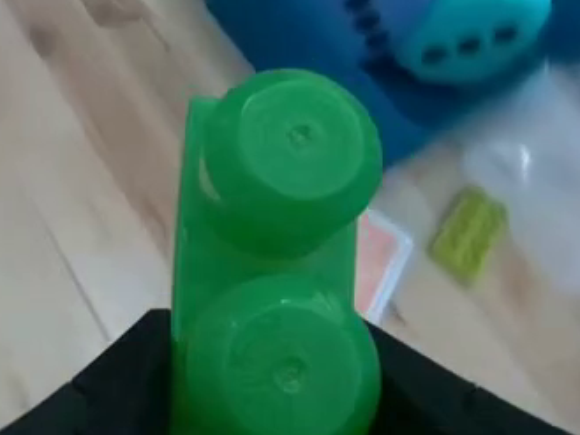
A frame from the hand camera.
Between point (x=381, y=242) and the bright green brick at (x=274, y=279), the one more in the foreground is the bright green brick at (x=274, y=279).
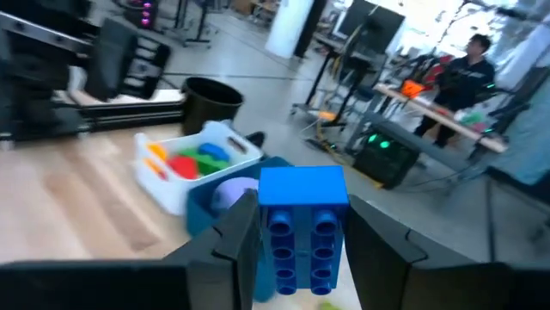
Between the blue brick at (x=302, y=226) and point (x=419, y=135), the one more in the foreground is the blue brick at (x=302, y=226).
